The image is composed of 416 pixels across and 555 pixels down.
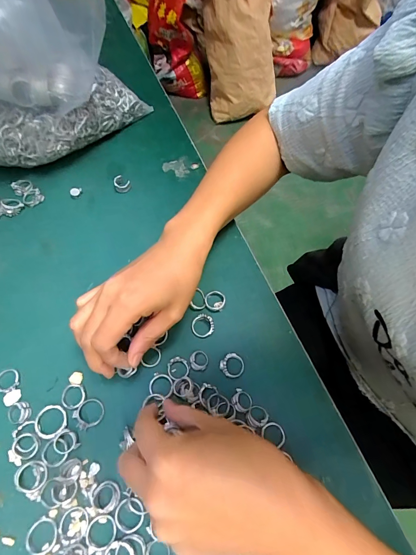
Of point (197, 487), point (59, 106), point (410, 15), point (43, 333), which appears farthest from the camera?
point (59, 106)

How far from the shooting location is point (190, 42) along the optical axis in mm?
1514

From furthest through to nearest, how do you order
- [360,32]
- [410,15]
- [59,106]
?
1. [360,32]
2. [59,106]
3. [410,15]

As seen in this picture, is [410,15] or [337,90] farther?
[337,90]

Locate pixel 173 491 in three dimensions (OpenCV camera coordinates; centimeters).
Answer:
(-1.8, 11.1, 16.2)

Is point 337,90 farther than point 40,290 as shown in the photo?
No

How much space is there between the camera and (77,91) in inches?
14.15

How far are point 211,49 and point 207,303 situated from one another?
1484 millimetres

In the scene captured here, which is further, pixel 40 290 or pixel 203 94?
pixel 203 94

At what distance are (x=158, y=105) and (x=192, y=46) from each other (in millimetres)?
1398

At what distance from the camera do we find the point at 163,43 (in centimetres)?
147.5

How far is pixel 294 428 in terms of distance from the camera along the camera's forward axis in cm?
26.9

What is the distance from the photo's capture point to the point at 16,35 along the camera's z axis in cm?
30.3

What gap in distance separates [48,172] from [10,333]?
0.202 metres

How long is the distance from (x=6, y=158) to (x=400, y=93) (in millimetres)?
390

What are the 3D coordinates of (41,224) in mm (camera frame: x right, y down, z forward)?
(-192, -61, 359)

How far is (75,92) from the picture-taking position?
0.356 m

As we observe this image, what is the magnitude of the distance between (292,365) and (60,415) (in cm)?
21.1

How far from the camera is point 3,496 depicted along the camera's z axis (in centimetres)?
24.1

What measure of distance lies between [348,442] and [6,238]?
0.401 meters

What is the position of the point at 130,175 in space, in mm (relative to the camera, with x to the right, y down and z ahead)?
(-97, -127, 390)

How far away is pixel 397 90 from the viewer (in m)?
0.215

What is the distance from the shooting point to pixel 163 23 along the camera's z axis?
138.3 cm
